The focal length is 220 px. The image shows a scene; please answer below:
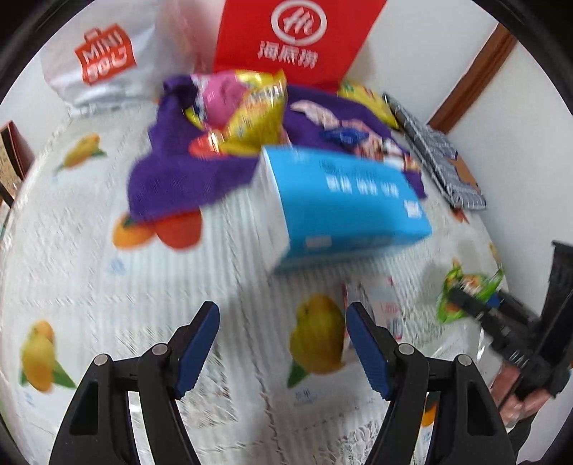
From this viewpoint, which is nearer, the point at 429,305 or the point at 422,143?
the point at 429,305

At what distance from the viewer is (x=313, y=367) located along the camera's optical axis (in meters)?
0.14

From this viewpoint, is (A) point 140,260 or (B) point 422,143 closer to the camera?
(A) point 140,260

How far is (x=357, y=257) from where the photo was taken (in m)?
0.19

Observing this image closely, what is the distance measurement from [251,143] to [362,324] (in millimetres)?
166

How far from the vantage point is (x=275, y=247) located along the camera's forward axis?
0.485ft

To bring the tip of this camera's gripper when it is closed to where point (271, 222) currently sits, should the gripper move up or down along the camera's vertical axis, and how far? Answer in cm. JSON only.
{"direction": "up", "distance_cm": 5.3}

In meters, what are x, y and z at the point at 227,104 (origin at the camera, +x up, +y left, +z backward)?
(0.152, 0.058, -0.192)

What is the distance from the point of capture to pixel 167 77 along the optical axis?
0.707 feet

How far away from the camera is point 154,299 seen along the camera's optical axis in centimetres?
13.6

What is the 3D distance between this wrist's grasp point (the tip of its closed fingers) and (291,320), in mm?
35

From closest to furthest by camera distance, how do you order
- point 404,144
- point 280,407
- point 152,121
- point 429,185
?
1. point 280,407
2. point 152,121
3. point 429,185
4. point 404,144

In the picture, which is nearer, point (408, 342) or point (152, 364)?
point (152, 364)

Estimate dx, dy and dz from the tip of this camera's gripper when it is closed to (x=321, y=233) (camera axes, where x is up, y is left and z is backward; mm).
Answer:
(44, -24, -3)

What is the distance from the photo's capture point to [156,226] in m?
0.16

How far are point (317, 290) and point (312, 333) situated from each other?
36 millimetres

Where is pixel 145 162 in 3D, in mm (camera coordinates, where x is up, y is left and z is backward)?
(73, 116, -150)

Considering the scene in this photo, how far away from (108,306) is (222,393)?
10.4 centimetres

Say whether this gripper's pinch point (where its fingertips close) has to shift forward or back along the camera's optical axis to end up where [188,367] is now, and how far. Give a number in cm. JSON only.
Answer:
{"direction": "back", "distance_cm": 6.1}

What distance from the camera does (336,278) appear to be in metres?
0.19

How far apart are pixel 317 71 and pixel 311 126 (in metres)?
0.12

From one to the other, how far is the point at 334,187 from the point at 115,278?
179 mm

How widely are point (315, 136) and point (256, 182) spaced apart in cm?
15.5

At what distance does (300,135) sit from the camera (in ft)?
0.88

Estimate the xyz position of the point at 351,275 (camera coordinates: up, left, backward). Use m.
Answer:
(-0.025, -0.062, -0.192)

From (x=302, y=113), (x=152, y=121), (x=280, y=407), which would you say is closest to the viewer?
(x=280, y=407)

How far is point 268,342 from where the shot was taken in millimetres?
146
